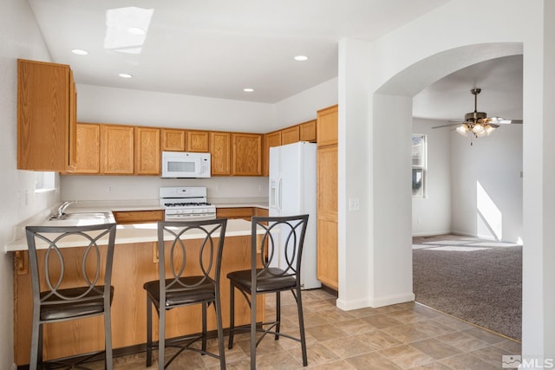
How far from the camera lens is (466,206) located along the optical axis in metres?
8.50

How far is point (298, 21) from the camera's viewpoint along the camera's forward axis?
3.34m

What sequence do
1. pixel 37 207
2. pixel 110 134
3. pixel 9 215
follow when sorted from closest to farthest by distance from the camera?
pixel 9 215, pixel 37 207, pixel 110 134

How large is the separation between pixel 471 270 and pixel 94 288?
16.4 feet

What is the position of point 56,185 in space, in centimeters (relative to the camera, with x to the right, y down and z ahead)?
(-301, 0, 500)

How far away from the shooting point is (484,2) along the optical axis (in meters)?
2.71

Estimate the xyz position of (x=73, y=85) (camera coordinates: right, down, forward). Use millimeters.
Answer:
(-1663, -812, 2979)

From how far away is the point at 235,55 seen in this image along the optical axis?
13.7ft

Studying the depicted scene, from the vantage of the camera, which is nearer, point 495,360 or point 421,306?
point 495,360

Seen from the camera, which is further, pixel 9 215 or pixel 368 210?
pixel 368 210

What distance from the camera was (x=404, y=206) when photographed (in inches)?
157

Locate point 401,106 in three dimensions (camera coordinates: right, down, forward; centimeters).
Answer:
(134, -85, 396)

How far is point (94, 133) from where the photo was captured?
17.3 feet

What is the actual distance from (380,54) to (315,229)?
214 centimetres

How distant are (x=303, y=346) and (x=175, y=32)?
119 inches

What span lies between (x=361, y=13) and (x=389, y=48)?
0.60 meters

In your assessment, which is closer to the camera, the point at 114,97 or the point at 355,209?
the point at 355,209

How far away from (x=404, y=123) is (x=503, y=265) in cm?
324

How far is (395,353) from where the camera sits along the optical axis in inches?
109

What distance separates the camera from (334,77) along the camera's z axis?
5074 millimetres

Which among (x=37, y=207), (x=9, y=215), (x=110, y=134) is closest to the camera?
(x=9, y=215)

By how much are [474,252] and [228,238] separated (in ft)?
17.5

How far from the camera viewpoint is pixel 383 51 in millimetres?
3719
